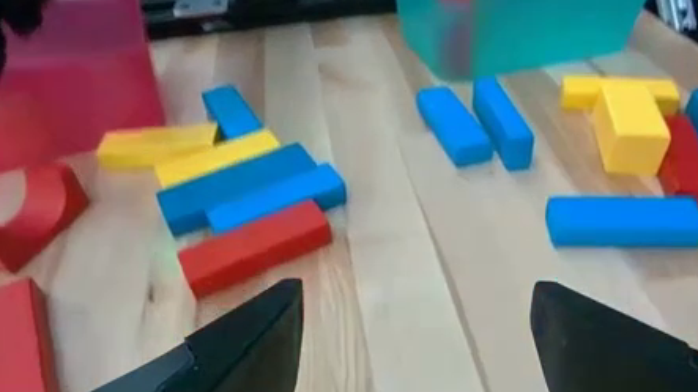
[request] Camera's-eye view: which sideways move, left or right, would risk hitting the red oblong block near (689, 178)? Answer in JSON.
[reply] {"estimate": "right"}
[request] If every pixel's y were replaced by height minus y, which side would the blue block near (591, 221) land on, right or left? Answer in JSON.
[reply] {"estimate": "right"}
